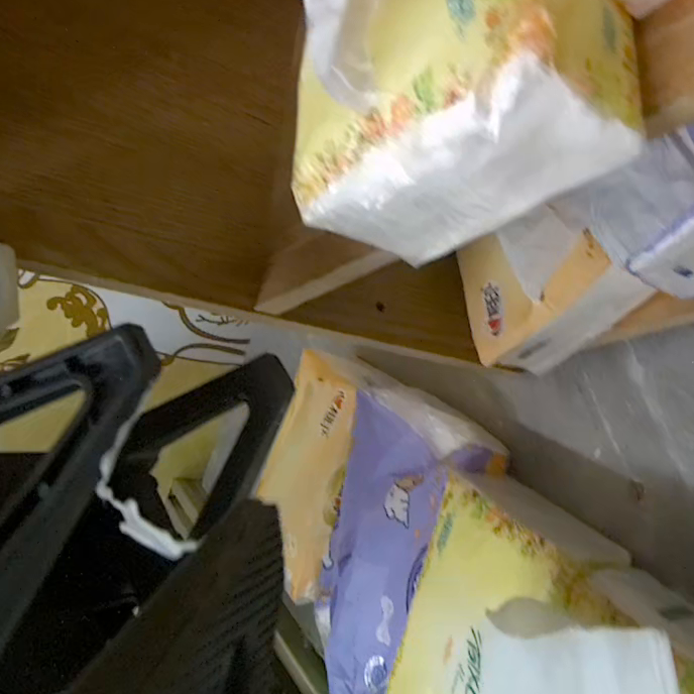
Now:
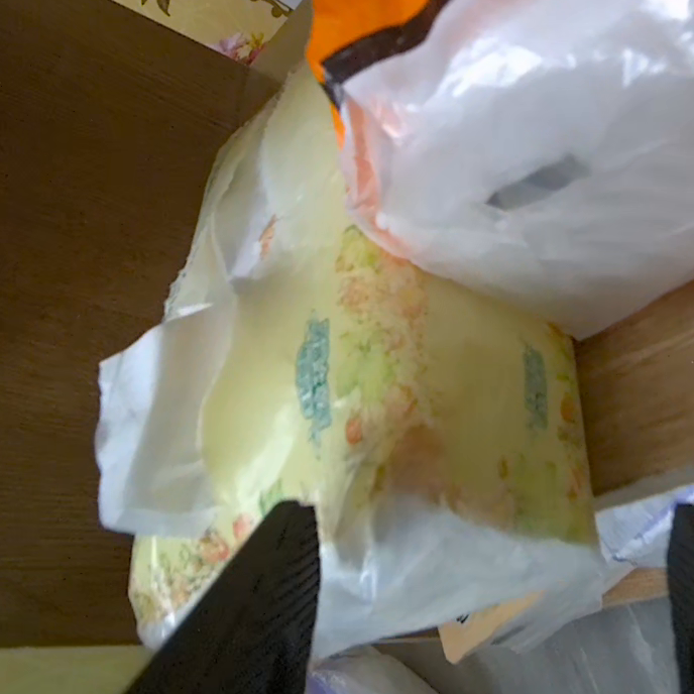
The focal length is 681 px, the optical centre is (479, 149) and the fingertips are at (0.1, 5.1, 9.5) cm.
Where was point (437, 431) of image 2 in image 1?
[549, 23]
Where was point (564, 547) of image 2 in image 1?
[624, 129]
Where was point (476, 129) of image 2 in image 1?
out of view
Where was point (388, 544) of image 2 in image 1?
[511, 98]
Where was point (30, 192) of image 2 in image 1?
out of view
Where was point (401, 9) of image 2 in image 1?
out of view
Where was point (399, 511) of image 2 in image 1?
[522, 68]
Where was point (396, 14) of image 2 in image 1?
out of view
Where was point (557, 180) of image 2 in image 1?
out of view
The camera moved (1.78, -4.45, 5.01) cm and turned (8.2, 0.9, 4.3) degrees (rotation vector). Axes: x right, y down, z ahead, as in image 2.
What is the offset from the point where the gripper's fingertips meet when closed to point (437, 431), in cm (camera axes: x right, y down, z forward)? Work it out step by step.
In image 1: (549, 23)
Lens distortion: small, but non-square pixels can throw off triangulation
Estimated depth: about 10.3 cm
Right of the camera: about -0.6 cm
Down from the camera: about 4.0 cm
Offset = (right, down, depth) - fingertips = (-0.6, 4.0, 10.3) - (0.1, 5.1, 9.5) = (-0.7, -1.1, 0.8) cm
Between the fingers? maybe
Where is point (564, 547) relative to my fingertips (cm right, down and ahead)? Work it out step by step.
In image 1: (624, 129)
Lens distortion: small, but non-square pixels can throw off triangulation
Estimated depth: about 11.1 cm
Right of the camera: about 1.4 cm
Down from the camera: about 6.0 cm
Offset = (right, down, depth) - fingertips = (1.4, 6.0, 11.1) - (0.1, 5.1, 9.5) = (1.3, 0.9, 1.6) cm
Between the fingers? maybe
